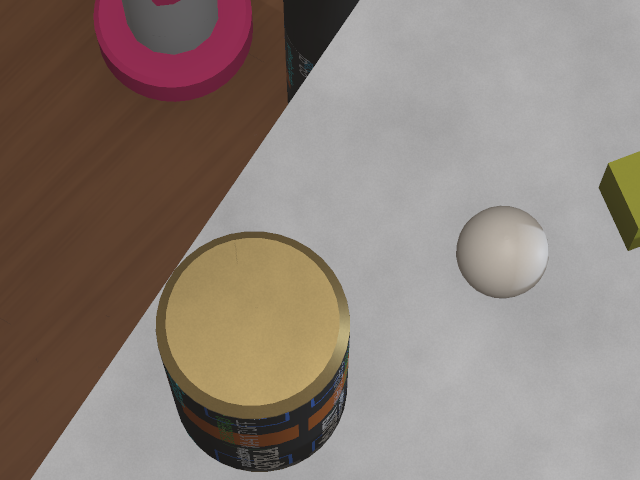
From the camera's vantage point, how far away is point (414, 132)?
0.900 metres

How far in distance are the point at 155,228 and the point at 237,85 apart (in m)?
0.123

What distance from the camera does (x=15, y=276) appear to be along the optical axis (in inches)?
55.56

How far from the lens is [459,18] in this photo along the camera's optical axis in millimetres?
917

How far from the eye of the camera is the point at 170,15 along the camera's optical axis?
1362 mm

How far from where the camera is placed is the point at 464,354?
2.848ft

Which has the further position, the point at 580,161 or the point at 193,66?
the point at 193,66

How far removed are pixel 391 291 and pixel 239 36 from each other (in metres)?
0.584

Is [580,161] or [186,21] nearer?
[580,161]

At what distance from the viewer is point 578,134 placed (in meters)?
0.899

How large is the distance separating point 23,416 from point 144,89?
24.8 centimetres

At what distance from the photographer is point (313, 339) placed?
756 millimetres

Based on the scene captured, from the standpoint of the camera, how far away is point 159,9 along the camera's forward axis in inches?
53.27

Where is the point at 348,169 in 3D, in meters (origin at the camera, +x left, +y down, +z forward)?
(-0.013, -0.031, 0.894)

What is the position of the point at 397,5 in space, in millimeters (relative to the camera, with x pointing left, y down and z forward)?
(-36, -107, 919)

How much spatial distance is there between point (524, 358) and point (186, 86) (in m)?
0.606

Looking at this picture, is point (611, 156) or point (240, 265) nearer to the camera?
point (240, 265)
